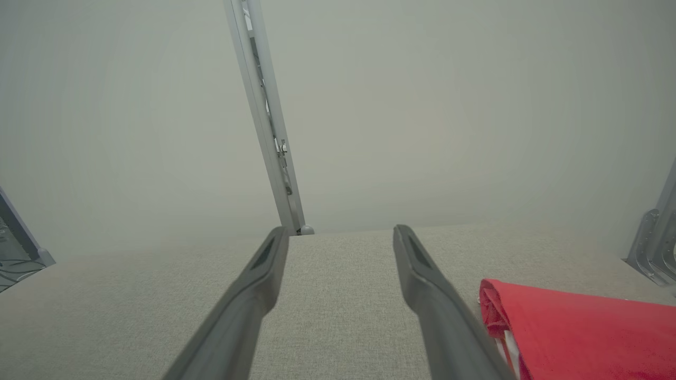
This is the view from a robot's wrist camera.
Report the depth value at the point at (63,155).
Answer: 796 millimeters
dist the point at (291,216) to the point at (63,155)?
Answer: 758 millimeters
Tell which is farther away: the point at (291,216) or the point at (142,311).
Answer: the point at (291,216)
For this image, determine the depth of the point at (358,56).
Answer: 607 millimeters
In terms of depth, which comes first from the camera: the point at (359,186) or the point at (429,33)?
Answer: the point at (429,33)
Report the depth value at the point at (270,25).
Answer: 604 millimeters
